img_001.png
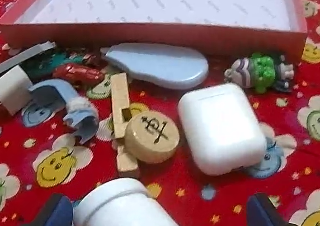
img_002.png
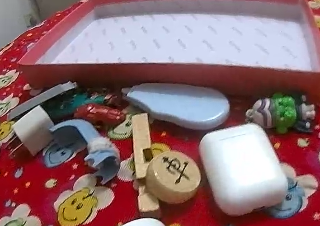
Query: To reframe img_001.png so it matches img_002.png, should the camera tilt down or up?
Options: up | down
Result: up
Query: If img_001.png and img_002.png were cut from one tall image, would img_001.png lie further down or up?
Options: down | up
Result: down
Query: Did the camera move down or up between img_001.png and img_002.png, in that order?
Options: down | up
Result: up
